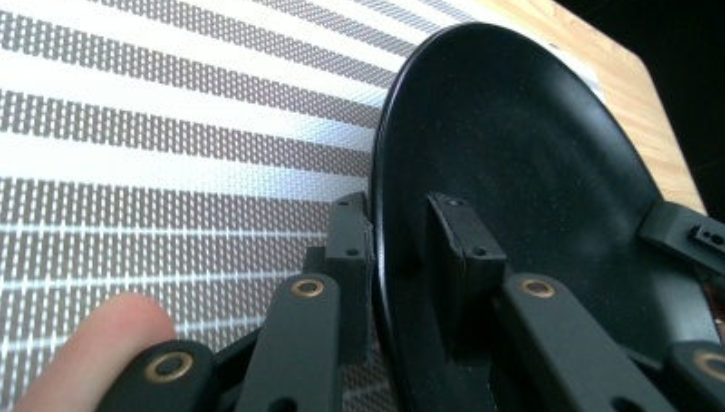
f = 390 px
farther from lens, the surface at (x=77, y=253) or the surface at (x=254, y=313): surface at (x=254, y=313)
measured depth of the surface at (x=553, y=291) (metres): 0.07
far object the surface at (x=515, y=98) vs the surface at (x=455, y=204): surface at (x=515, y=98)
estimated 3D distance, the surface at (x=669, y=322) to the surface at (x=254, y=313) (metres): 0.20
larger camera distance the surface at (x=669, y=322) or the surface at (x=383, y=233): surface at (x=669, y=322)
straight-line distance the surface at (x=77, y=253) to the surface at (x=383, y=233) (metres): 0.07
